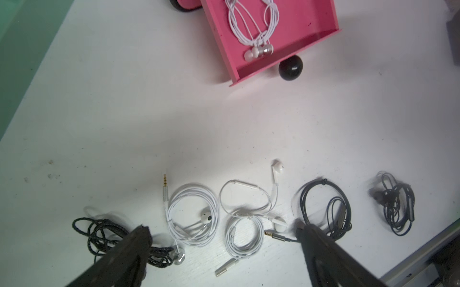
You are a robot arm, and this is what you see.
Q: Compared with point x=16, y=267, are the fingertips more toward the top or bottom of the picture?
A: top
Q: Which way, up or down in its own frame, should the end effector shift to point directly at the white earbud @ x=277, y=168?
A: down
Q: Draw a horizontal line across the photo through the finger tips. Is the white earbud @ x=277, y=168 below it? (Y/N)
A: N
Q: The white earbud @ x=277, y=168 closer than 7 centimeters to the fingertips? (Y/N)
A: N
